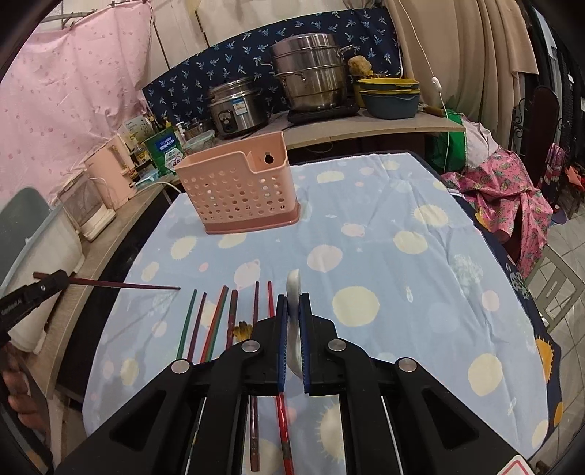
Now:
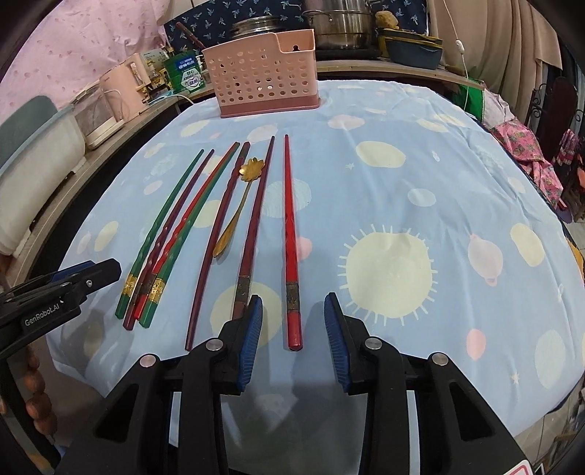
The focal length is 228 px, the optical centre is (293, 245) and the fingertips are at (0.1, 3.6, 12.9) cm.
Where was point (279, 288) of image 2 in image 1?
[277, 442]
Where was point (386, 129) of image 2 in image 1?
[363, 261]
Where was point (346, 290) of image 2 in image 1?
[320, 443]
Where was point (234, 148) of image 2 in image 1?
[224, 294]
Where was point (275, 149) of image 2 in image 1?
[260, 304]
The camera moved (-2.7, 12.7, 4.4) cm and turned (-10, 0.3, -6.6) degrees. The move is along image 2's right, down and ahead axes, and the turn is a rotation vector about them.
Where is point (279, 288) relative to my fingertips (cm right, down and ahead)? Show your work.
Match in image 1: (277, 442)
Lens distortion: too large to triangulate
Estimated depth ≈ 13.9 cm
Right of the camera = (x − centre x) × depth ÷ focal length = (279 − 293) × 13.9 ÷ 228 = -0.9 cm
Down from the camera = (y − centre y) × depth ÷ focal length = (288 − 245) × 13.9 ÷ 228 = 2.6 cm
From the fingertips = (right, down, depth) − fingertips = (-0.9, 2.6, 13.9) − (0.1, 3.6, 12.9) = (-1.0, -1.0, 1.0) cm
Would closing now pinch that exact spot? maybe
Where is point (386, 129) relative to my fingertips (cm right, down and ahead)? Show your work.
Match in image 1: (363, 261)
Lens distortion: too large to triangulate
Estimated depth ≈ 24.0 cm
Right of the camera ≈ 11.6 cm
Down from the camera ≈ -14.6 cm
From the fingertips = (right, down, depth) − fingertips = (11.6, -14.6, 24.0) − (0.1, 3.6, 12.9) = (11.5, -18.2, 11.1) cm
Would closing now pinch that exact spot? no
